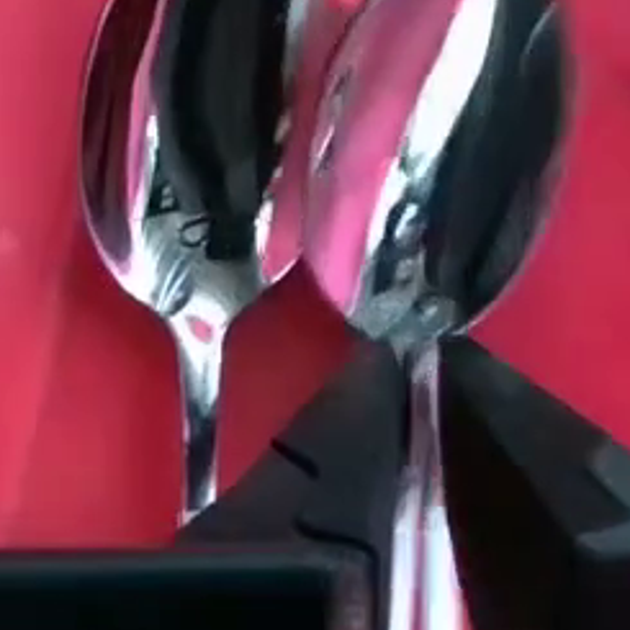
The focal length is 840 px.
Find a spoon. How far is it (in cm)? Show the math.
Position in the image: (217, 19)
Opposite edges: (83, 186), (298, 222)
Size in pixels = √((298 − 83)² + (222 − 186)²) = 218 px
Real size ≈ 2.8 cm
Distance from the camera = focal length × real size / size in pixels = 840 × 2.8 / 218 = 10.8 cm
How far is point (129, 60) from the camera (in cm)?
10.6
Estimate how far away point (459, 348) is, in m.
0.100
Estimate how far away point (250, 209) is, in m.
0.108
